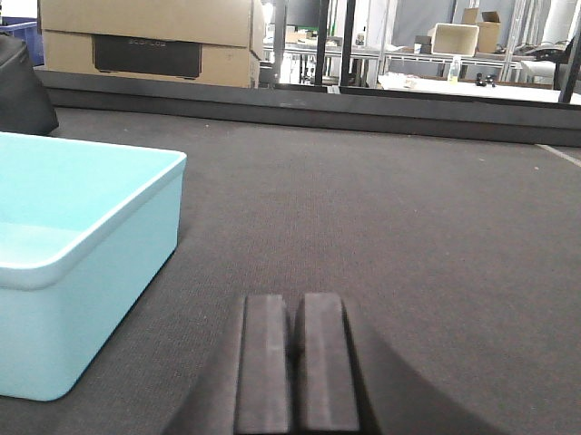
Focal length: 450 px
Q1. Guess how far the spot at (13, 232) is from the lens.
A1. Approximately 47.1 cm.

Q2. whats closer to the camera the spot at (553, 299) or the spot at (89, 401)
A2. The spot at (89, 401).

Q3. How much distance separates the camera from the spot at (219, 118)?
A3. Approximately 108.3 cm.

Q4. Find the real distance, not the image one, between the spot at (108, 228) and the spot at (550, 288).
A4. Approximately 41.0 cm.

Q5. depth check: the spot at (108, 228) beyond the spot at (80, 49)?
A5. No.

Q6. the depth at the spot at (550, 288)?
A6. Approximately 45.1 cm.

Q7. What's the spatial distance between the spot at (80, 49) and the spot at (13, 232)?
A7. Approximately 73.1 cm.

